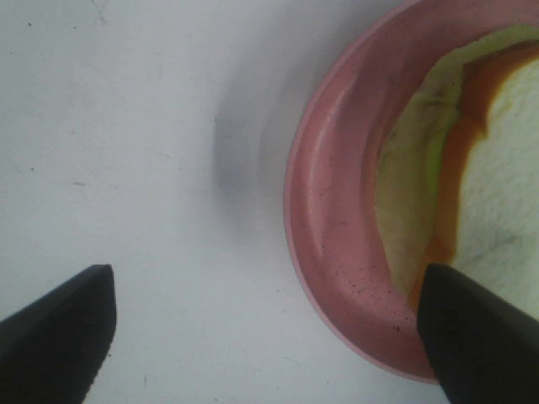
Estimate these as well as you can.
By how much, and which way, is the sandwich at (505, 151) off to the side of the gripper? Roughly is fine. From here, 4 inches right.
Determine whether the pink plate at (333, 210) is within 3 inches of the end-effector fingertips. nope
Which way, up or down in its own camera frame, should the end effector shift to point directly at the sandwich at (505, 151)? Up in the wrist-cam view.
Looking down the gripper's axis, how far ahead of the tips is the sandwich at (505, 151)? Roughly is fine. 3 inches more.
